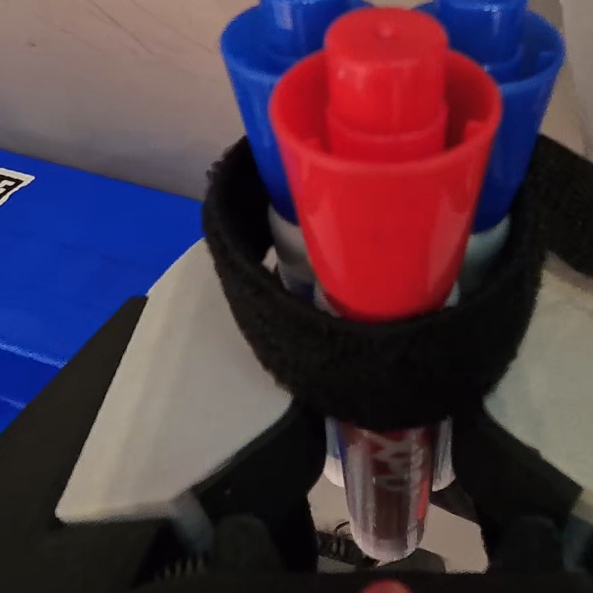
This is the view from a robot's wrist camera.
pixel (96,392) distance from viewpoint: 85 mm
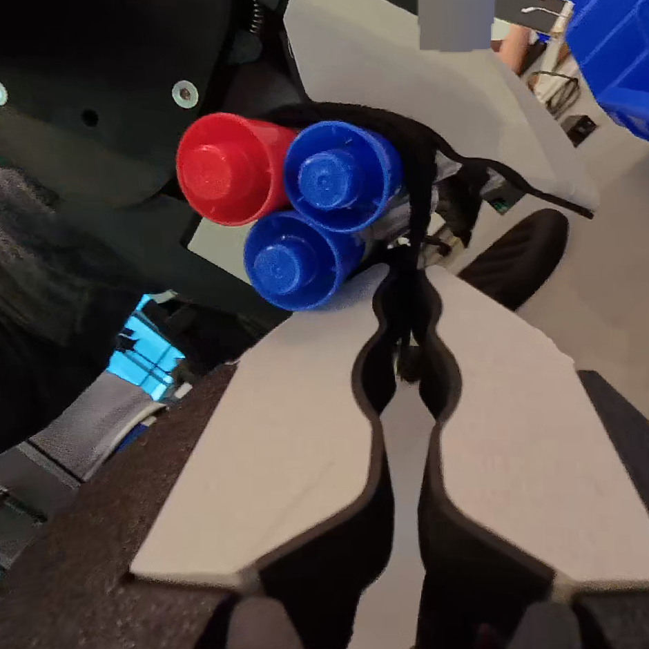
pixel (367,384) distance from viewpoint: 94 mm
